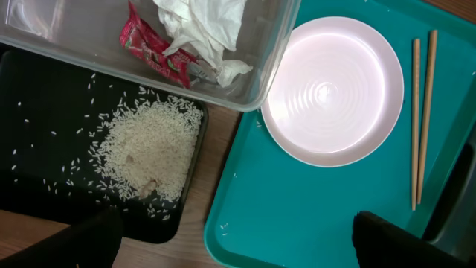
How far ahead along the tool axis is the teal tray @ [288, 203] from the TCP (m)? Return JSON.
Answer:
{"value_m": 0.191}
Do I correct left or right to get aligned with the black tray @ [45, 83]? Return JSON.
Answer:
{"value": "left"}
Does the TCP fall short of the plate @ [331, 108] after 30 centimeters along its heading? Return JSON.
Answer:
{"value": false}
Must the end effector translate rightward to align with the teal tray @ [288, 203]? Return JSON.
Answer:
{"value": true}
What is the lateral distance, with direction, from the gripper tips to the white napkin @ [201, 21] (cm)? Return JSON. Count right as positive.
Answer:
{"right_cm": -4.1}
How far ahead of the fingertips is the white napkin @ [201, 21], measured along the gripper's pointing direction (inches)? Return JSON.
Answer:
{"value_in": 8.2}
